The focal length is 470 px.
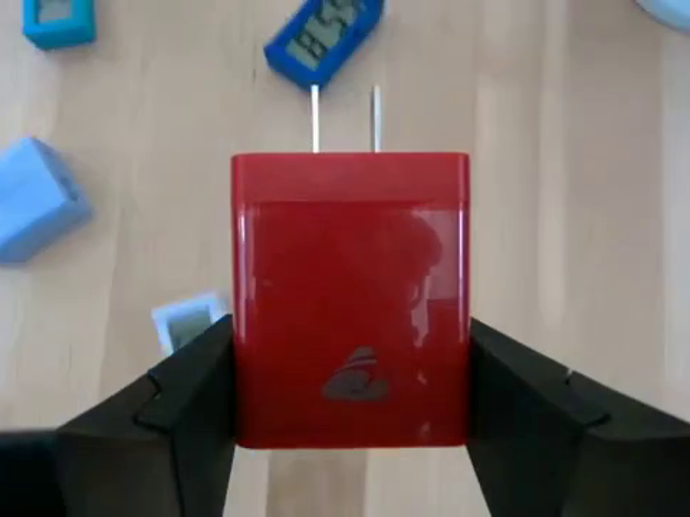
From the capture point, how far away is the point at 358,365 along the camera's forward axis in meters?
0.085

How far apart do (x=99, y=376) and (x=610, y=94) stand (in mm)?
308

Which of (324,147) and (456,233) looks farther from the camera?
(324,147)

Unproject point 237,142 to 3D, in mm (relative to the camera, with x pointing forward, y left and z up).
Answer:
(252, 59, 64)

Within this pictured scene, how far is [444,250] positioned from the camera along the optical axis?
0.087m

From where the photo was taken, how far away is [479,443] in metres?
0.090

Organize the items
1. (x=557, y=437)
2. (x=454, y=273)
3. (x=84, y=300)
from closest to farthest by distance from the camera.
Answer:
1. (x=557, y=437)
2. (x=454, y=273)
3. (x=84, y=300)

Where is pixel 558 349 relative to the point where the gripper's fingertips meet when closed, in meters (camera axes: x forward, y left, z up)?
(0.130, -0.104, -0.027)

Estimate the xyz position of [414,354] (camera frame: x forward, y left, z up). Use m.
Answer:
(0.086, -0.012, -0.017)

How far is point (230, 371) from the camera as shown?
8.5 cm

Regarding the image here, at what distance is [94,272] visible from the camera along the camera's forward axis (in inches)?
9.53

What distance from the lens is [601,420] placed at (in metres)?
0.063

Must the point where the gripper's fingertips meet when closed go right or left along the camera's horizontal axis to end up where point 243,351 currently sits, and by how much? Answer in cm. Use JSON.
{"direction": "left", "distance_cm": 2.0}

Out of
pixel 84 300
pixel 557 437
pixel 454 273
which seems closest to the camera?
pixel 557 437

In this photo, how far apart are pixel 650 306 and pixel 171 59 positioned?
286mm

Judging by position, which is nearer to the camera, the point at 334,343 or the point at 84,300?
the point at 334,343

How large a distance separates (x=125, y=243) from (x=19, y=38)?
14.4cm

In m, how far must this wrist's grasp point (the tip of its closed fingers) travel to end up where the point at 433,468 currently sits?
0.155

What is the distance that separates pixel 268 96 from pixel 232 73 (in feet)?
0.083

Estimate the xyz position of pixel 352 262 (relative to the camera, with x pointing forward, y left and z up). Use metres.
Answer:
(0.084, -0.001, -0.001)

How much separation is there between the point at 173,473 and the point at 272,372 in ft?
0.090

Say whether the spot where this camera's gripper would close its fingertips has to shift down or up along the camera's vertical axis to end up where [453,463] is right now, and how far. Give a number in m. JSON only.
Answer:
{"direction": "down", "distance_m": 0.082}

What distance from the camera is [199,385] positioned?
6.9 centimetres

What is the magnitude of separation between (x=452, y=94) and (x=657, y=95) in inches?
4.18

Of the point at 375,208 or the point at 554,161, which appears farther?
the point at 554,161

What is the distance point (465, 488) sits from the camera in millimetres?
231

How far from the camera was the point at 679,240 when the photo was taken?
0.811 ft
